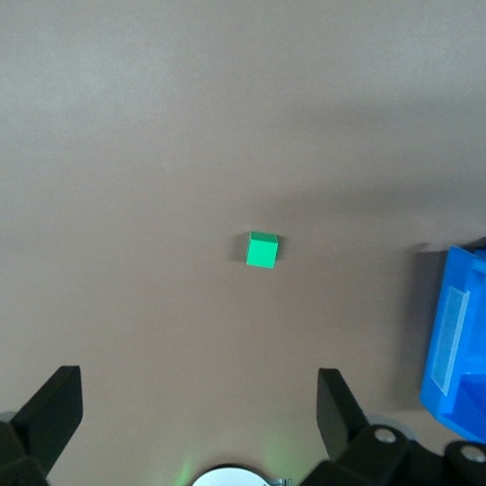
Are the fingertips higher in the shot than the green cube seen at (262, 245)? no
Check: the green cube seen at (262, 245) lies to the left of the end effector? no
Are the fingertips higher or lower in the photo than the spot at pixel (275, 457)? higher
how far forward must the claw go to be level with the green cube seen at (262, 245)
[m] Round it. 0.35
